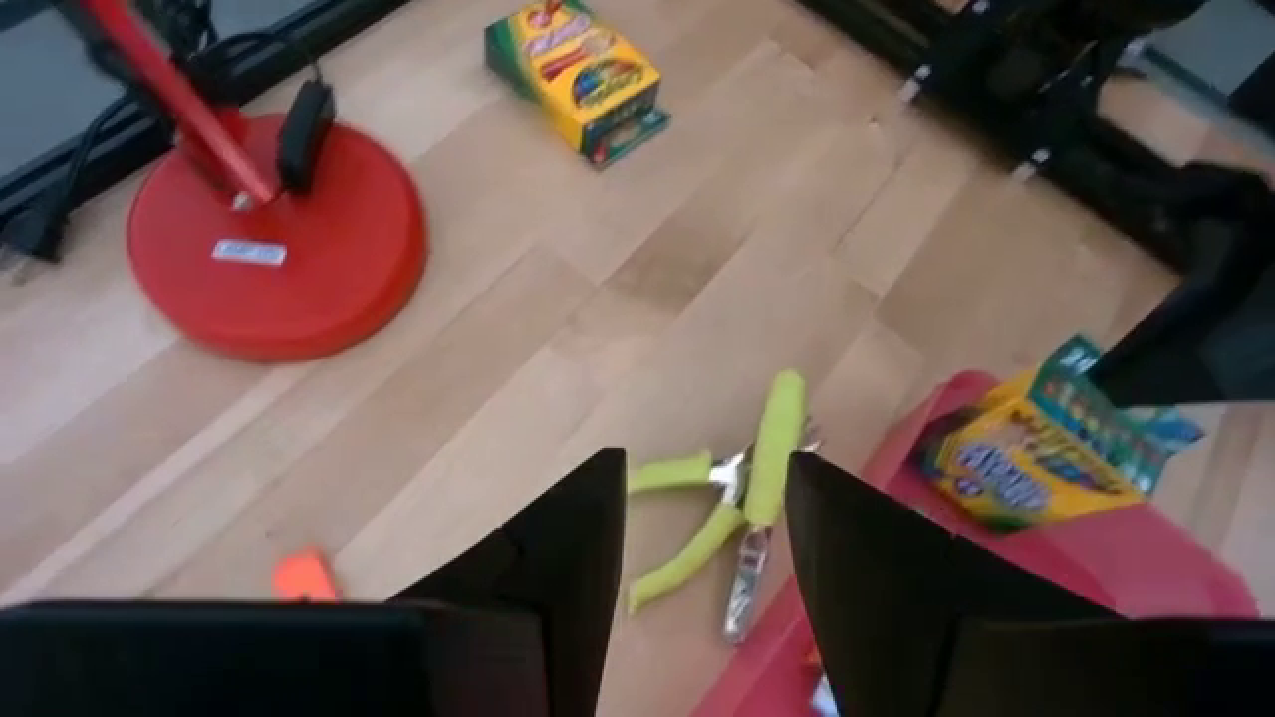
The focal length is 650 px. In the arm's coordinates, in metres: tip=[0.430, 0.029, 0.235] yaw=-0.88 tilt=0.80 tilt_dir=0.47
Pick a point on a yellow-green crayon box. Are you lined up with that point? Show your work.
Yellow-green crayon box: pixel (1042, 457)
Spot straight below the gripper: (562, 597)
Offset right in the picture: about 0.224 m
Offset up in the picture: about 0.062 m
Picture right, in the arm's axes = (cos(yaw), sin(yaw)) = (cos(-0.88), sin(-0.88)) = (0.637, -0.771)
Picture up, in the arm's axes = (-sin(yaw), cos(yaw)) = (0.771, 0.637)
Move = offset right * picture right + offset up * picture up = 0.224 * (0.637, -0.771) + 0.062 * (0.771, 0.637) = (0.190, -0.133) m
Goal = tip + move = (0.430, 0.029) + (0.190, -0.133) = (0.620, -0.104) m
Length of the move = sqrt(0.190^2 + (-0.133)^2) = 0.232 m
Lined up (within 0.02 m)? 0.232 >= 0.02, so no
